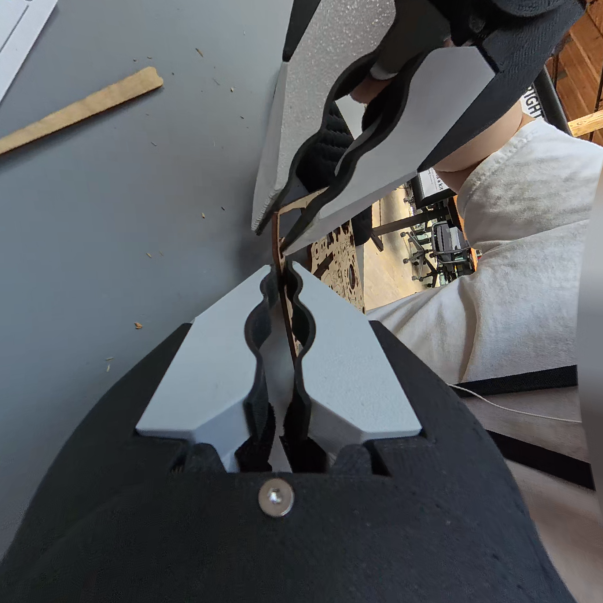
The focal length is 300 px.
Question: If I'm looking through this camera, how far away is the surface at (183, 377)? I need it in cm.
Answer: 7.6 cm.

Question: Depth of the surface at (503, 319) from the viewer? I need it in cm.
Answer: 27.0 cm.

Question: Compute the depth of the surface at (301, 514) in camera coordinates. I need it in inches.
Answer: 1.9 in.

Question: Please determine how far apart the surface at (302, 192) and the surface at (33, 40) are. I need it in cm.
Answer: 18.5 cm.

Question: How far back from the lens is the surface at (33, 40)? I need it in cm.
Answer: 9.7 cm.

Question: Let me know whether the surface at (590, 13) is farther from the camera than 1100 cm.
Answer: No.

